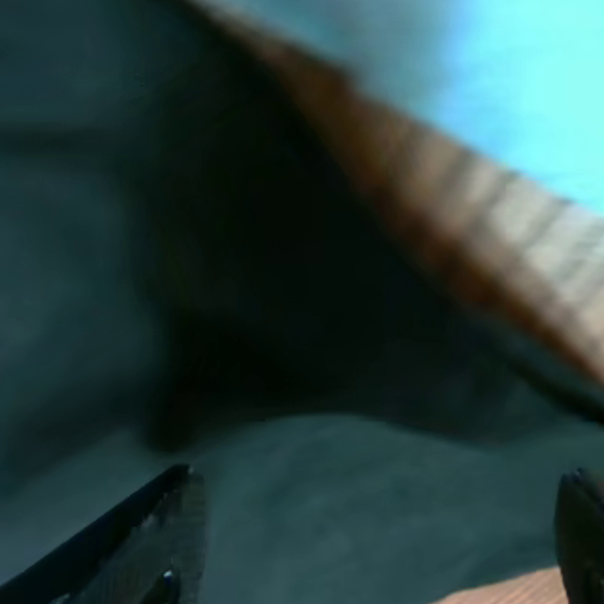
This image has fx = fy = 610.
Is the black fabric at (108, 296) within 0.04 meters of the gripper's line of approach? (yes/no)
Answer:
No
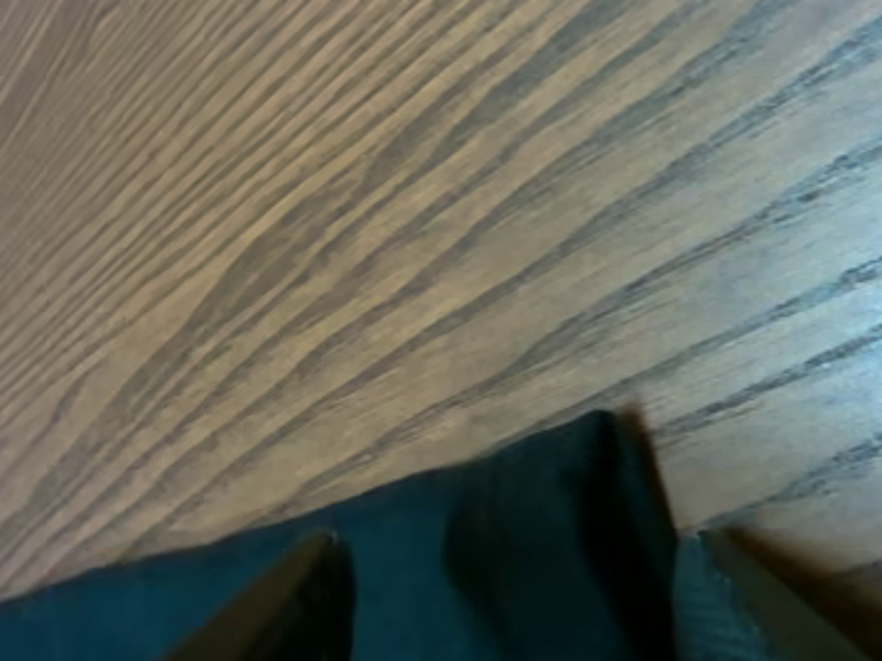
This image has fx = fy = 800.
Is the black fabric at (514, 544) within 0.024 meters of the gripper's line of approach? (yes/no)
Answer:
Yes
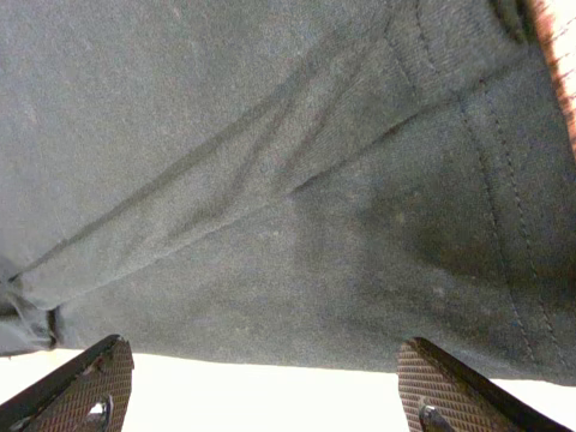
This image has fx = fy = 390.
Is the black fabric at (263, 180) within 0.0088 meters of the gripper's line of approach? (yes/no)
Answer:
No
